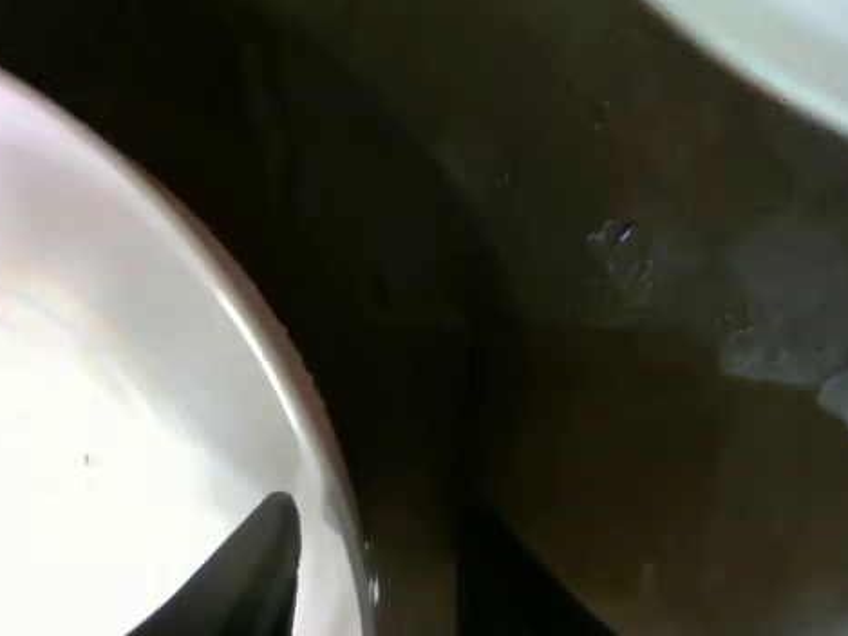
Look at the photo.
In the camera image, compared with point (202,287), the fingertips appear lower.
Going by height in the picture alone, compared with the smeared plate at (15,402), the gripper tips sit lower.
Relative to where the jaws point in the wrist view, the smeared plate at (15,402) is 2 millimeters up.
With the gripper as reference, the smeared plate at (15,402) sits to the left.
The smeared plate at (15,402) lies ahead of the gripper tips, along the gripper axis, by 32 millimeters.
